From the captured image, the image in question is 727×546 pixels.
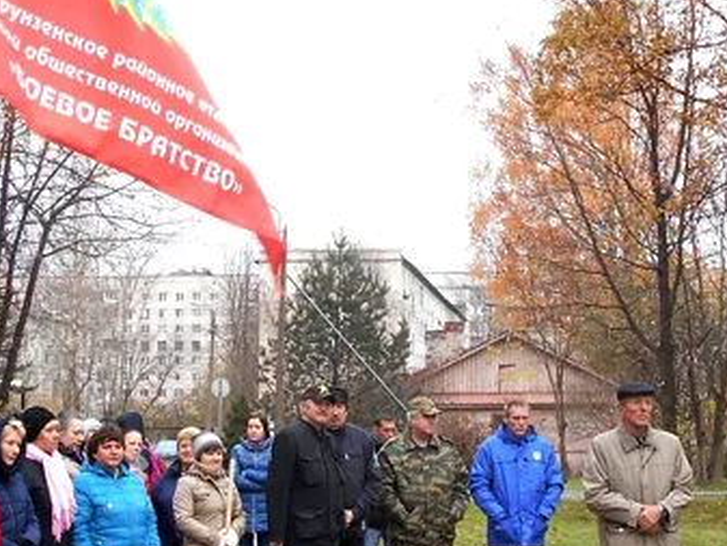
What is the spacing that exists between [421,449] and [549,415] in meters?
58.8

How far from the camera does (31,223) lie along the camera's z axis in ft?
90.3

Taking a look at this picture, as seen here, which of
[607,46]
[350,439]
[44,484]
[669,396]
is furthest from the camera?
[669,396]

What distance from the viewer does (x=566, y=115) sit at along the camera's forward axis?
3047 centimetres

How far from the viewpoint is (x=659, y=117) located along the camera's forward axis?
29.7 m

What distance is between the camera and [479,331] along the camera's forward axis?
79.2 metres

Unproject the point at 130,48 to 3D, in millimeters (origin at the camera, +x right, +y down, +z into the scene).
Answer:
(-997, -959, 5864)

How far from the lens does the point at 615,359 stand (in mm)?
49059

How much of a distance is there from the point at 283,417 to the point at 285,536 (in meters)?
30.9

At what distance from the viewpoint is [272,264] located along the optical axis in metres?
6.55

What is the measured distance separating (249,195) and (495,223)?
30.3 metres

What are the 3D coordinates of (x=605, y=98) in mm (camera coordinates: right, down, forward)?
(4166, -3018, 23883)

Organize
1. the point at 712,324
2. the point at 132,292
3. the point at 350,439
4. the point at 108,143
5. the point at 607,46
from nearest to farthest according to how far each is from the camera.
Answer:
the point at 108,143, the point at 350,439, the point at 607,46, the point at 712,324, the point at 132,292

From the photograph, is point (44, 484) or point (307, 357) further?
point (307, 357)

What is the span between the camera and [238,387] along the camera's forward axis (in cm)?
5971

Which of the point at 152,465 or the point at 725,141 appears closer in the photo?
the point at 152,465

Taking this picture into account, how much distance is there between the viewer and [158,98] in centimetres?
588

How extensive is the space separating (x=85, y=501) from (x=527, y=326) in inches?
1128

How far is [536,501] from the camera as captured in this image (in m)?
11.1

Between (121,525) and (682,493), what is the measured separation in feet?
12.3

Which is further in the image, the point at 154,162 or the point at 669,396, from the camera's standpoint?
the point at 669,396

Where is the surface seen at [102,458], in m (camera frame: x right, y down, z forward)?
(-1.81, 1.28, 9.52)

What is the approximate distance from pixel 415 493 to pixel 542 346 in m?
36.3
